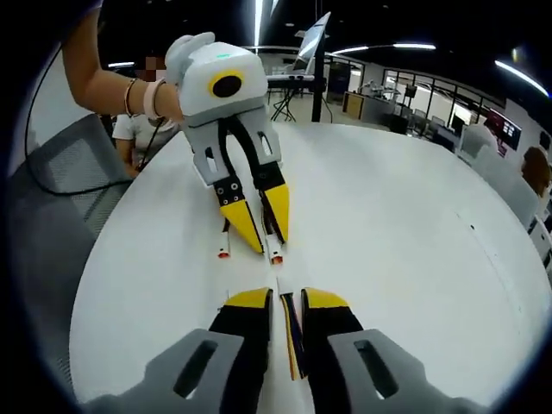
Between the spot at pixel (189, 185) and the spot at pixel (272, 153), the one that lies farther from the camera is the spot at pixel (189, 185).
The spot at pixel (370, 84) has a depth from the camera of 3.873 metres.
The spot at pixel (281, 359) is at a depth of 0.092 metres.
Of the spot at pixel (304, 97) and the spot at pixel (342, 166), the one farther from the camera is the spot at pixel (304, 97).
The z-distance from the camera to the spot at pixel (359, 162) is 0.327 metres.
Measured point to point, the spot at pixel (304, 97) and the spot at pixel (370, 84) are 2.051 metres apart.
